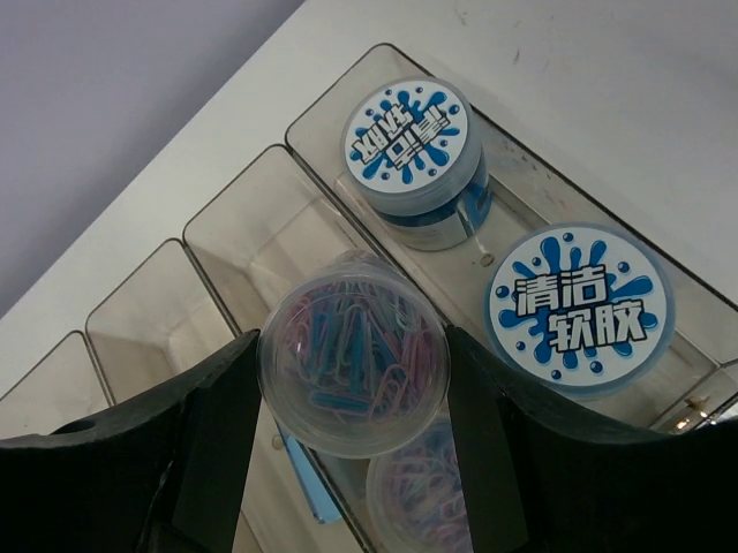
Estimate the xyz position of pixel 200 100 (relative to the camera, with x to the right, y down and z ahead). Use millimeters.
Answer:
(-146, -153, 385)

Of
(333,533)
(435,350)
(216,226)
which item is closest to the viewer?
(435,350)

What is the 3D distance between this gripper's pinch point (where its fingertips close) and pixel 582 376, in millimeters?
77

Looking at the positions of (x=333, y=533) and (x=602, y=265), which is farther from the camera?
(x=333, y=533)

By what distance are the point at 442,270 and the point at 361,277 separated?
0.12 metres

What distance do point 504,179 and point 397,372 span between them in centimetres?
15.4

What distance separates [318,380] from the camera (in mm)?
146

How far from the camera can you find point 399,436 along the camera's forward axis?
140mm

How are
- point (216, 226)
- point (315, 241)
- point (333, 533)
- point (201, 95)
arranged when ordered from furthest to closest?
1. point (201, 95)
2. point (315, 241)
3. point (216, 226)
4. point (333, 533)

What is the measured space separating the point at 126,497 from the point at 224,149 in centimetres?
32.0

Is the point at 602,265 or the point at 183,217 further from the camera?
the point at 183,217

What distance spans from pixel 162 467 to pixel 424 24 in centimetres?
32.3

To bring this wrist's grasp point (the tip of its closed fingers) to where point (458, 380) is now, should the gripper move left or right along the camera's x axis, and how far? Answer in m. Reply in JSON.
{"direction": "right", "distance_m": 0.030}

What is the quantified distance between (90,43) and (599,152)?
338 millimetres

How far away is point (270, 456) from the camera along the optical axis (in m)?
0.26

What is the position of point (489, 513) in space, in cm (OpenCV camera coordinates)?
(2.5, 5.0, 9.6)

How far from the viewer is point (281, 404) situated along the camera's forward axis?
0.463ft

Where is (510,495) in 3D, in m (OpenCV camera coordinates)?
(0.025, 0.039, 0.082)

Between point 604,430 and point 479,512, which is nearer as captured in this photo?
point 604,430

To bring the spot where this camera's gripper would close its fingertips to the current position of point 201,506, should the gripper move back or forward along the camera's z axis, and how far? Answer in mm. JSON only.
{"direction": "back", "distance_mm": 57}

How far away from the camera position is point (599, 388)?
0.489ft

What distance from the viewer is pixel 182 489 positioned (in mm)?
83

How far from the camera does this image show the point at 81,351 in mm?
273

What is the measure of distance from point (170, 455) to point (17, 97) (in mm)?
348

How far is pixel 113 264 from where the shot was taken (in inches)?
13.93

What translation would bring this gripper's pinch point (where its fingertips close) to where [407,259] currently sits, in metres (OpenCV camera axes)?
(0.026, -0.031, 0.115)

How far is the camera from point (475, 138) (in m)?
0.20
